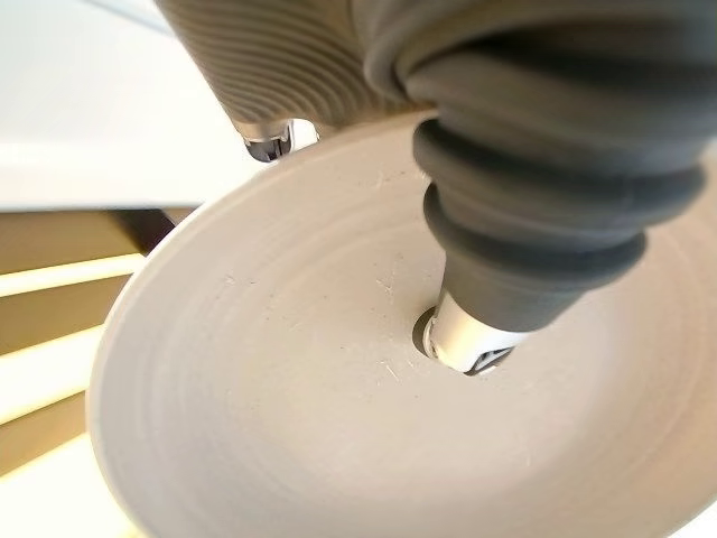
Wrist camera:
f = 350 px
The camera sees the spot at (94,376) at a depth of 10.0 cm.
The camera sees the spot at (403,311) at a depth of 12.9 cm.
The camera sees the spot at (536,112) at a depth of 4.3 cm.
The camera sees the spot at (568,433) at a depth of 16.4 cm.
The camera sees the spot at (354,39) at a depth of 6.1 cm.
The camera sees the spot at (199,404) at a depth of 12.3 cm.
